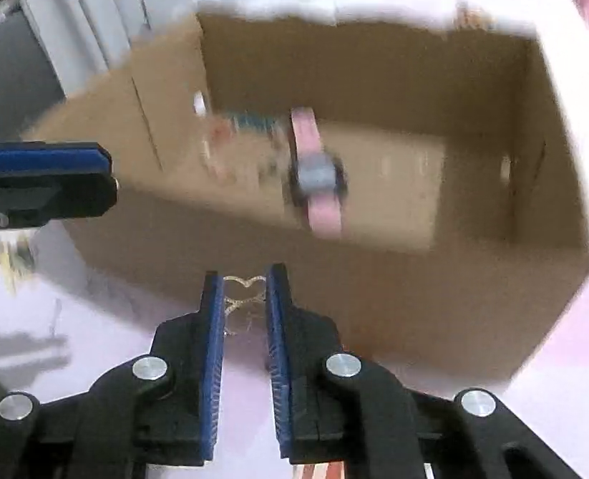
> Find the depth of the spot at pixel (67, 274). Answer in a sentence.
The spot at pixel (67, 274) sits about 29.7 cm away.
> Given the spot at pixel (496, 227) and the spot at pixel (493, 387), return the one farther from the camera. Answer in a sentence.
The spot at pixel (496, 227) is further.
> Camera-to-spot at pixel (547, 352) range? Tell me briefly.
Somewhere near 22.2 cm.
